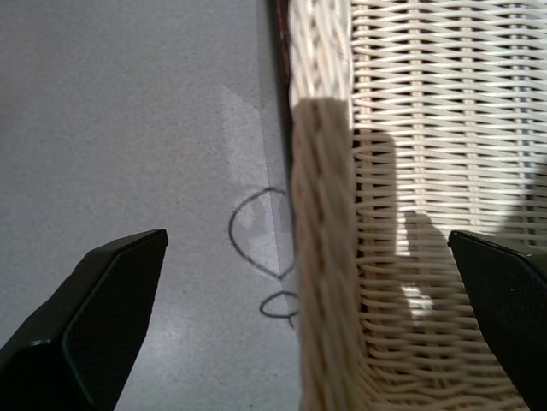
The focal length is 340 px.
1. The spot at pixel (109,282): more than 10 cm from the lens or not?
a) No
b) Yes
a
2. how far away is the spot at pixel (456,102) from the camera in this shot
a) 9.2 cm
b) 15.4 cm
b
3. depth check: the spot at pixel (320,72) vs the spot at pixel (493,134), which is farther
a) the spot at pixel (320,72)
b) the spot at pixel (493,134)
b
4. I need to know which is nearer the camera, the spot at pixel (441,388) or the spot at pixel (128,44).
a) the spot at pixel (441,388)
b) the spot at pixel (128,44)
a
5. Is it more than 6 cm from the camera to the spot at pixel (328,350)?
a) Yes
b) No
a
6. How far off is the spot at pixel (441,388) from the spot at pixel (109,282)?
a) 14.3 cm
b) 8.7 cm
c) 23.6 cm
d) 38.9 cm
a
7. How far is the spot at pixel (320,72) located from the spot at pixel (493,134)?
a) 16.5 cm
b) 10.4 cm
b
